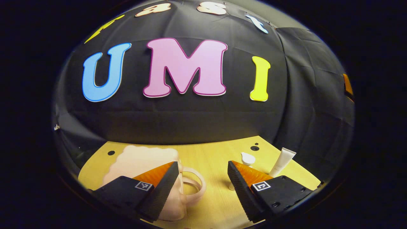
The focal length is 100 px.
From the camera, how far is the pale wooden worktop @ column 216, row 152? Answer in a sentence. The pale wooden worktop @ column 216, row 152 sits about 51.2 cm away.
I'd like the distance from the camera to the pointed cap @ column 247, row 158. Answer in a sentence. The pointed cap @ column 247, row 158 sits about 21.8 cm away.
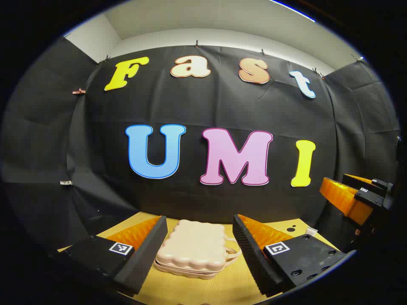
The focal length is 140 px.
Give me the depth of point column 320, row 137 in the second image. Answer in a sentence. I'd say 67.3 cm.
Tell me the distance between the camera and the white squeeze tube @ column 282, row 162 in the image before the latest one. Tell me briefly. 25.4 cm or so.
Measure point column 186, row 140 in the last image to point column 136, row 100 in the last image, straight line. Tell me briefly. 39.4 cm
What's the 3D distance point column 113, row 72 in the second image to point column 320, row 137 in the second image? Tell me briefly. Close to 150.9 cm.
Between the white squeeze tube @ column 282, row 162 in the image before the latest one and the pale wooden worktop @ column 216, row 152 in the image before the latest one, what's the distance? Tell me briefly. Just about 33.9 cm.
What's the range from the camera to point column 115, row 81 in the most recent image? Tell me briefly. 64.1 cm or so.
